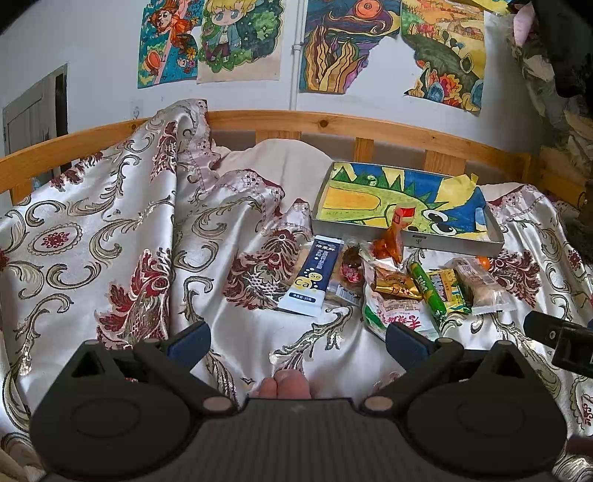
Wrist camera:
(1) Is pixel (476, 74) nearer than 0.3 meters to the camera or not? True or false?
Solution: False.
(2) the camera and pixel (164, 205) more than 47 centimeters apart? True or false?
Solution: False.
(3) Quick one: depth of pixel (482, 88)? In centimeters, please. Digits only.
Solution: 54.0
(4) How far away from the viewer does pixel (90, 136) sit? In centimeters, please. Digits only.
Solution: 40.0
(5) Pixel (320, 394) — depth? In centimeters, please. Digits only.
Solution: 21.7
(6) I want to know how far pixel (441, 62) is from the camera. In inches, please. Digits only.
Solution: 21.1
